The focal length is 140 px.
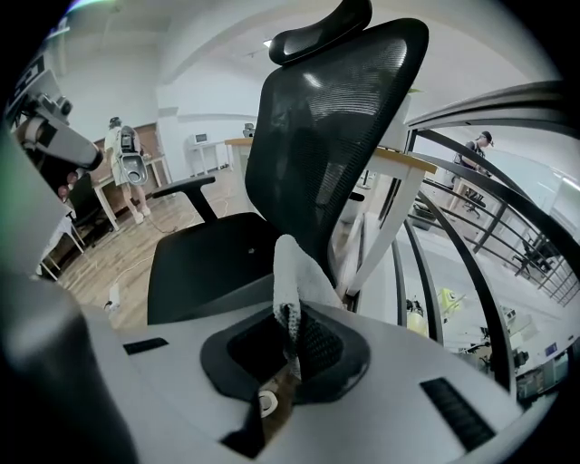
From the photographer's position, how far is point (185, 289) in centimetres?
29.7

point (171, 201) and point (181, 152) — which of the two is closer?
point (171, 201)

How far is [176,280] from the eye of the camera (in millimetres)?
313

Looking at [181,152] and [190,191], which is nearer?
[190,191]

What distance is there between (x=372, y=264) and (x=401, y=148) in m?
0.46

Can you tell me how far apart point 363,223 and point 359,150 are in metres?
1.24

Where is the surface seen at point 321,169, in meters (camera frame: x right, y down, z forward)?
(0.054, -0.119, 0.232)

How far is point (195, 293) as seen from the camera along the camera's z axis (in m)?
0.29

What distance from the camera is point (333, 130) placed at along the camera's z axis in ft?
0.65

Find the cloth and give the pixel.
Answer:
(295, 273)

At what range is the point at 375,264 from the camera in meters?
0.54

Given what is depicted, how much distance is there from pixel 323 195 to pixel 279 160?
0.585 ft

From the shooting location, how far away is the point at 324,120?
20.4 cm

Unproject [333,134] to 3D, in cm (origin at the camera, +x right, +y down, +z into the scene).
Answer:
(7.1, -17.2, 19.9)

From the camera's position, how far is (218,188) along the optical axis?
6.807 feet

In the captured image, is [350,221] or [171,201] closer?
[350,221]

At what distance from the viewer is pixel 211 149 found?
2800 millimetres

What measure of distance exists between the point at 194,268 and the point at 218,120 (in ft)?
13.01
